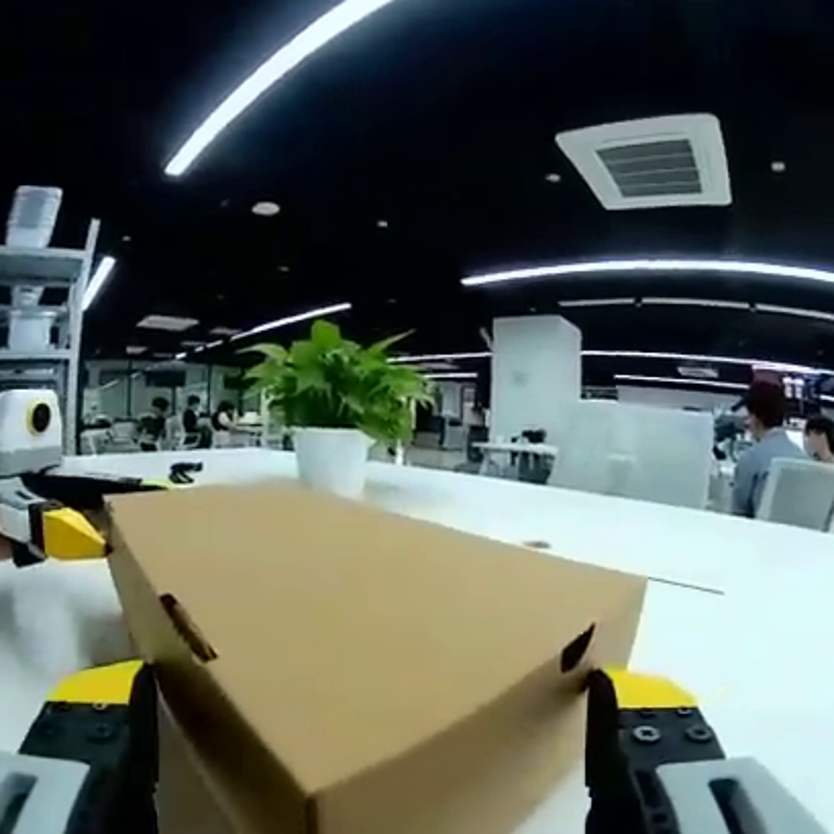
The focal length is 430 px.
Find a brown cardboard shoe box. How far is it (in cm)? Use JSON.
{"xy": [374, 669], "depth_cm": 8.9}
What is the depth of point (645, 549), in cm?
49.8
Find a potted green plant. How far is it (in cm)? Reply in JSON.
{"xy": [337, 390], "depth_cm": 78.1}
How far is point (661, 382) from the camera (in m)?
4.742
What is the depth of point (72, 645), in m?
0.228
